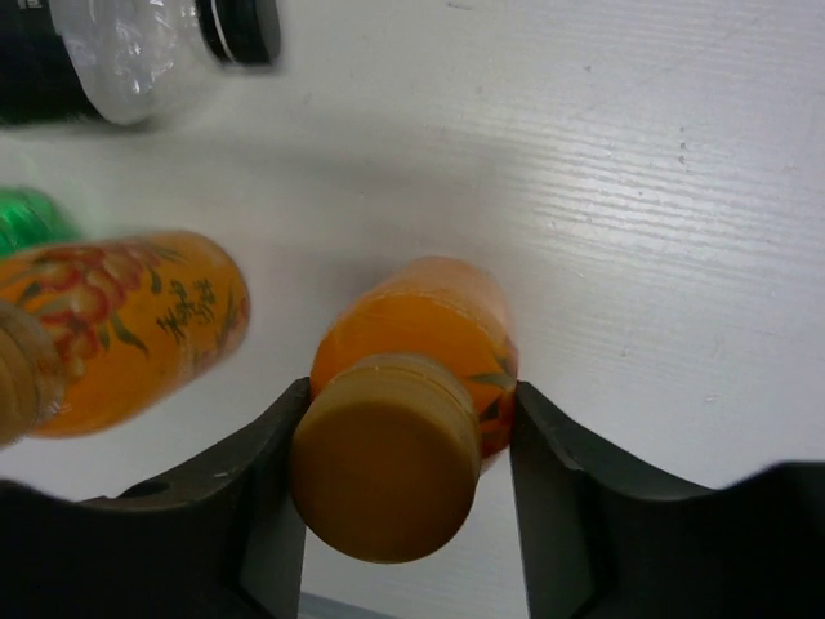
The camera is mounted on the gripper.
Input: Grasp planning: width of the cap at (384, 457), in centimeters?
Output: 3.8cm
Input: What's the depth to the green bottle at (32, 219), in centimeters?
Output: 20.3cm
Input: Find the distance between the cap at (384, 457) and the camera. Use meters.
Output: 0.096m
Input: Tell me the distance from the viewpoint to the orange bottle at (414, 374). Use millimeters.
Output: 104mm
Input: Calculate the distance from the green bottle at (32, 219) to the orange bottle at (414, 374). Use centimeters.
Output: 19.1cm
